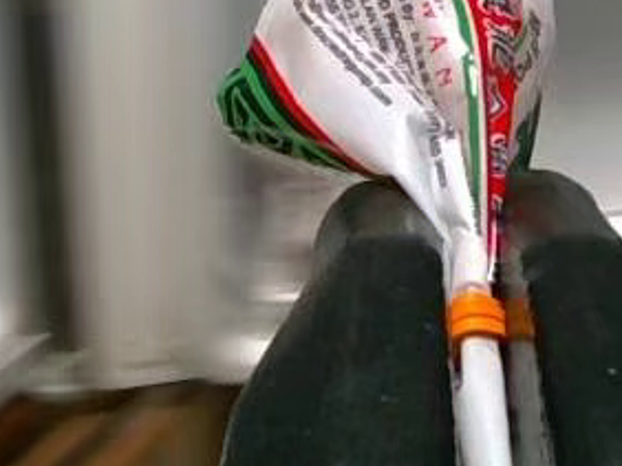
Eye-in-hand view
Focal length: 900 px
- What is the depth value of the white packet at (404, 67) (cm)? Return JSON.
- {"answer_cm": 9.2}
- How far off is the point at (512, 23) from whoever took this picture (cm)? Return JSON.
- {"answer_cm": 9.5}
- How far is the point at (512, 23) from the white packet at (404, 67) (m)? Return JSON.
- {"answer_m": 0.014}
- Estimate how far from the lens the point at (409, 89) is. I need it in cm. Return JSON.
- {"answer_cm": 9.1}
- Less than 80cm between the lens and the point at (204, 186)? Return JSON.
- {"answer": true}
